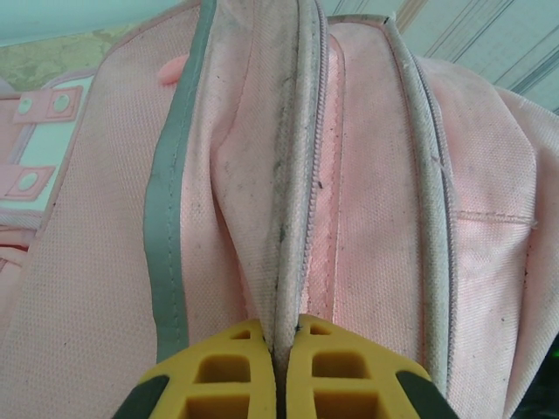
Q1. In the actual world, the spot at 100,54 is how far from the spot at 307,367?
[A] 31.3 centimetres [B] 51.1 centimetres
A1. [B]

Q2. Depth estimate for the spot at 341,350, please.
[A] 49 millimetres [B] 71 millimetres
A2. [B]

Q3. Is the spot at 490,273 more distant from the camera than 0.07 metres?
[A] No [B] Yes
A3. [B]

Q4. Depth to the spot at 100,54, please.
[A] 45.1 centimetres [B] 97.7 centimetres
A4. [A]

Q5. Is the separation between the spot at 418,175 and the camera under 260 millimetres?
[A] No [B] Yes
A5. [B]

